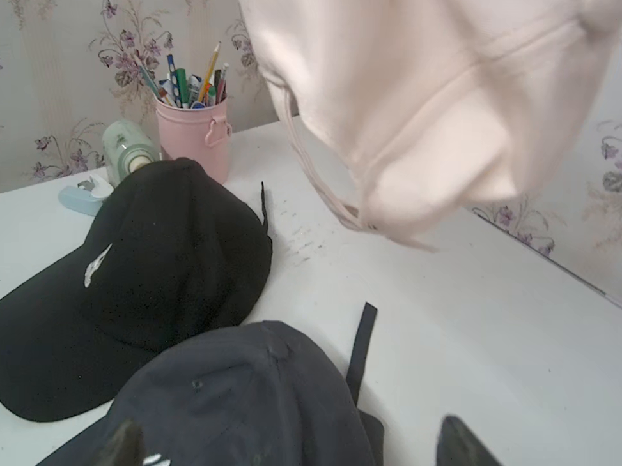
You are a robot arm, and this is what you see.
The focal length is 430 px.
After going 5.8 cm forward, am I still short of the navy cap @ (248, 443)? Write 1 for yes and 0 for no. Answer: 1
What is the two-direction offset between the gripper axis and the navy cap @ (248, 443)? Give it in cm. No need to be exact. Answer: left 2 cm, then down 16 cm
